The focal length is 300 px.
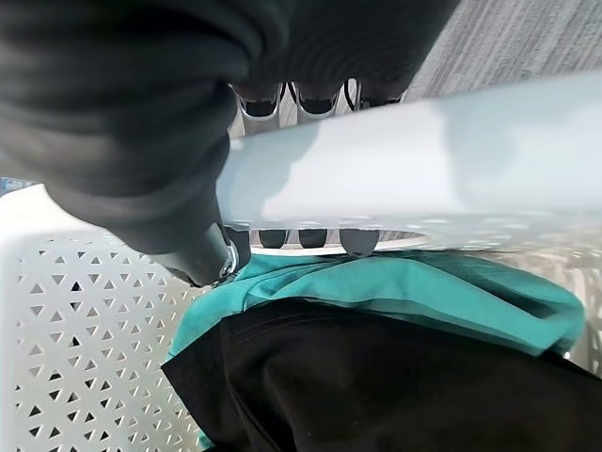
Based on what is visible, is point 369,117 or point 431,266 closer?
point 369,117

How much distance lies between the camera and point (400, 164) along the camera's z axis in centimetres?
6.6

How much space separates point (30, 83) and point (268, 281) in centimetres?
14.3

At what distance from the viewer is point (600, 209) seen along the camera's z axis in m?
0.062

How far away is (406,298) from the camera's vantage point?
13.9 cm

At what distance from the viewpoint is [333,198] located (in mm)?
74

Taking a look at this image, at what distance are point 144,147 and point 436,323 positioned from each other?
137 mm

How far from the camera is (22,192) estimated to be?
4.65 inches

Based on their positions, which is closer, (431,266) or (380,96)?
(380,96)

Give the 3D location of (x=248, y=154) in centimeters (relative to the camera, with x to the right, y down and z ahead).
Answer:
(-1.0, -2.3, 7.8)

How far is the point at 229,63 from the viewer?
0.050 meters

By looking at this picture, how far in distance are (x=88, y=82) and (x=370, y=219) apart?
0.066 m

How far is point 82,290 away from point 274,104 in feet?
0.466

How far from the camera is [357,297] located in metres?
0.148

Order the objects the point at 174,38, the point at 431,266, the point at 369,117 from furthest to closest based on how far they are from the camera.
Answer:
the point at 431,266, the point at 369,117, the point at 174,38

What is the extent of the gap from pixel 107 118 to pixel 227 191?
3.8 cm

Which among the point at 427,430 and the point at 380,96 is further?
the point at 427,430

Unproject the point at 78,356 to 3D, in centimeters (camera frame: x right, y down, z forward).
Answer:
(-11.1, 6.1, 15.8)

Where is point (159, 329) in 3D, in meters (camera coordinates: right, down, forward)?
(-0.085, 0.059, 0.198)

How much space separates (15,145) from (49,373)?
14.6 cm

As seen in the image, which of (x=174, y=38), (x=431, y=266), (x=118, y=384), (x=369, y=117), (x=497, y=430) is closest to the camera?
(x=174, y=38)

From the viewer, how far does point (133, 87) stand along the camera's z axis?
4.4 cm

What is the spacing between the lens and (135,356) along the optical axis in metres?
0.186
